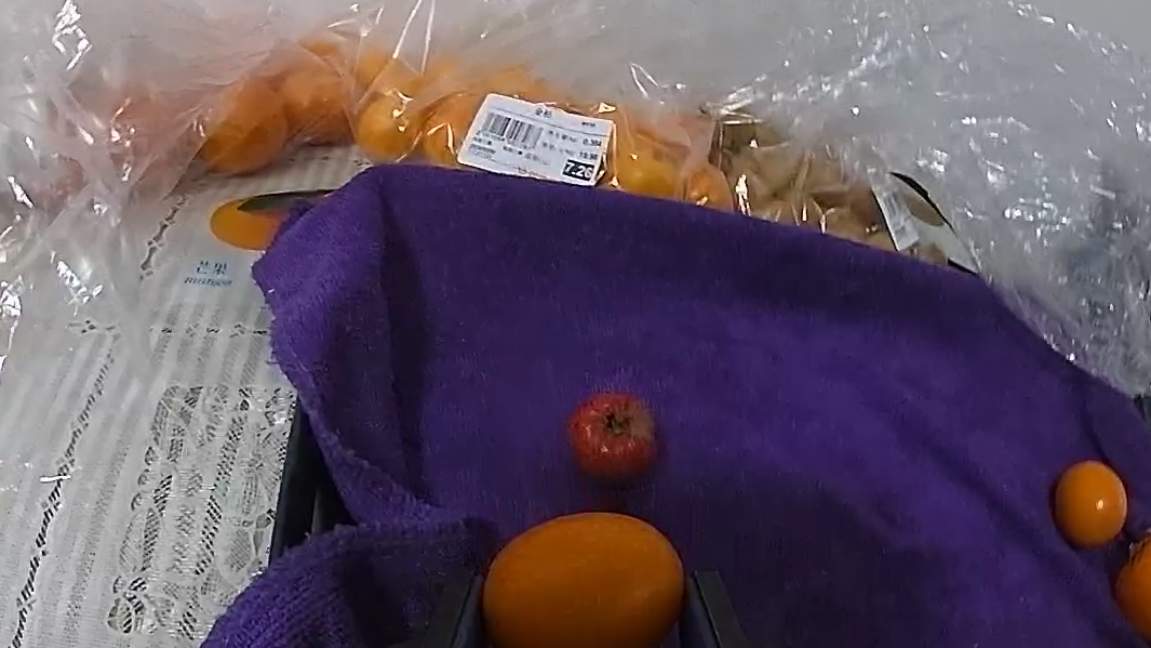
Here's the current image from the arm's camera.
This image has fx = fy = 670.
The width of the small red fruit near (x=614, y=437) is 2.1 centimetres.
Straight-line distance, the orange fruit near (x=584, y=594) to the small red fruit near (x=614, y=437): 6.0 centimetres.
The z-distance from the camera to the orange fruit near (x=584, y=594) is 10.7 centimetres.
Of the purple towel and the small red fruit near (x=614, y=437), the one in front from the camera's view is the small red fruit.
